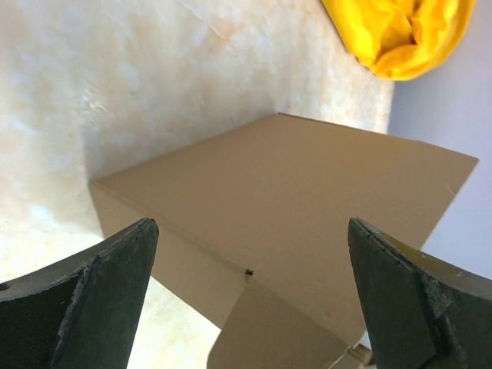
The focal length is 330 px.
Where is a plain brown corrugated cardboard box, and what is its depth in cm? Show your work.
Pixel: (251, 197)
Edge pixels: (169, 289), (465, 180)
Size in pixels = sqrt((465 - 169)**2 + (289 - 180)**2) = 315 px
True size ~ 24.7 cm
Depth = focal length * true size / size in pixels = 330 * 24.7 / 315 = 25.9 cm
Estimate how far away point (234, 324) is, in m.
0.161
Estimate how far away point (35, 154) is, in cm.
24.6
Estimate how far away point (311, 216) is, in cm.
22.1
